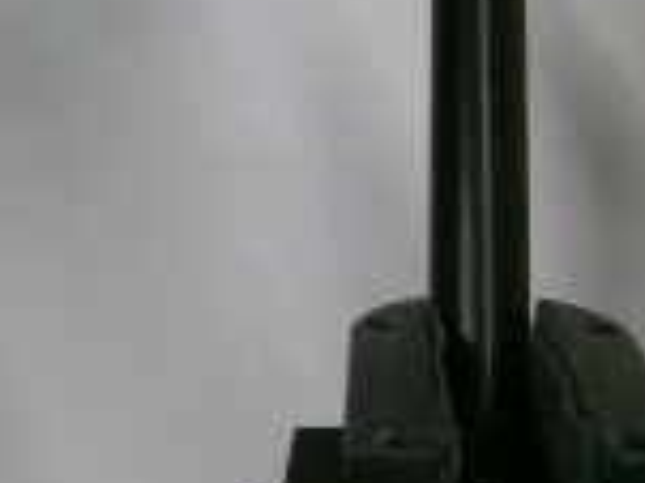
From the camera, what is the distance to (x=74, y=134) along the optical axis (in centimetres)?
17.3

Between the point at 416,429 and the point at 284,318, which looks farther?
the point at 284,318

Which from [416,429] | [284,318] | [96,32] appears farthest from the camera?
[96,32]

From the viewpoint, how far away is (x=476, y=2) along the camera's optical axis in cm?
9.5

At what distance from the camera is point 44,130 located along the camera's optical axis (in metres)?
0.174

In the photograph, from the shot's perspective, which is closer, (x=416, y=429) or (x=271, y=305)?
(x=416, y=429)

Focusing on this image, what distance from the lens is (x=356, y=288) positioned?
0.506 feet

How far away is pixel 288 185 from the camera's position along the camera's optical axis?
0.534 ft

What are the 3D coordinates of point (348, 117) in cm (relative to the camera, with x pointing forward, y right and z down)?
(16.6, 0.5, -2.1)

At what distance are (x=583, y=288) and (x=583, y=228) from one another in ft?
0.034

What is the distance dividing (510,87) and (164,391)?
8.5 centimetres

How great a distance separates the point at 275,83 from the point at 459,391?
9.6 centimetres

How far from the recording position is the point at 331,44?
171 millimetres

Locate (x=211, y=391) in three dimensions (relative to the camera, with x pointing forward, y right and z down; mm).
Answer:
(152, -18, 25)

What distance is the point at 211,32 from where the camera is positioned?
17.6 cm

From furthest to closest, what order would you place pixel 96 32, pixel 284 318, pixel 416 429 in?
pixel 96 32 > pixel 284 318 > pixel 416 429

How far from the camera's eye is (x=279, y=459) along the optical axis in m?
0.146

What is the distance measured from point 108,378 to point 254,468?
1.15 inches

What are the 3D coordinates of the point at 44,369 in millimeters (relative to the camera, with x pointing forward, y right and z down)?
(158, -46, 22)

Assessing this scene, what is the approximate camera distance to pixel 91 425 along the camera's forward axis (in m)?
0.153

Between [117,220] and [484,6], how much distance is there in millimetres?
90

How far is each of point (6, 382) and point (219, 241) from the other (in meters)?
0.043
